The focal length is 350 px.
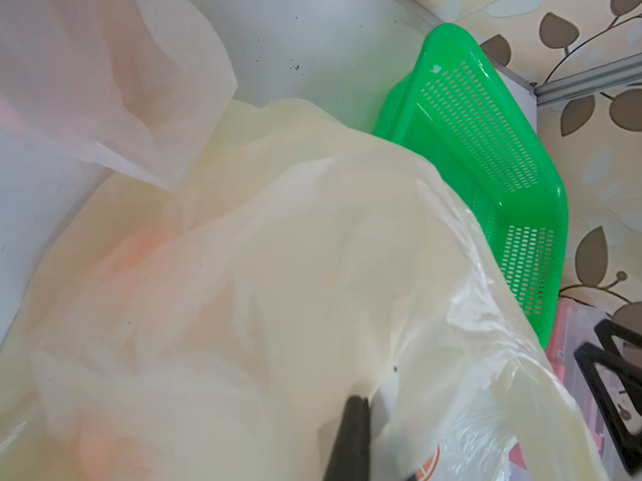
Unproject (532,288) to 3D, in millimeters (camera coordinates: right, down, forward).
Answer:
(318, 68, 488)

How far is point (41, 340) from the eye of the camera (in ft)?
0.805

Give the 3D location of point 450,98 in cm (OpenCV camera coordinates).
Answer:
(16.6, -17.1, 41.9)

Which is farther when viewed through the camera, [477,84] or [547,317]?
[547,317]

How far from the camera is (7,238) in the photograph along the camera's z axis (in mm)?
246

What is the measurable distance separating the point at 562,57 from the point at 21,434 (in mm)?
817

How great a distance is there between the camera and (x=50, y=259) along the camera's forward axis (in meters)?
0.254

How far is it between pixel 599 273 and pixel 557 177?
0.871ft

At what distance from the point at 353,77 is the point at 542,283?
0.386 m

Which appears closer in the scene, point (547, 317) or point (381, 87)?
point (381, 87)

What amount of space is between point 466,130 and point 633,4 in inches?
11.93

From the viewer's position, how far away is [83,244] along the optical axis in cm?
26.2

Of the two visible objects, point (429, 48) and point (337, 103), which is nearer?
point (429, 48)

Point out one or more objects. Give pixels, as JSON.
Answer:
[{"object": "oranges", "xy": [103, 446]}]

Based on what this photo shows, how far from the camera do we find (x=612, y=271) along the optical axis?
0.590 m

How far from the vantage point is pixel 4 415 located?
0.248 m

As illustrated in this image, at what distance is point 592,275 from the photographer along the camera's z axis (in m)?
0.618

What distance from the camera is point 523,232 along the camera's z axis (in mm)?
530
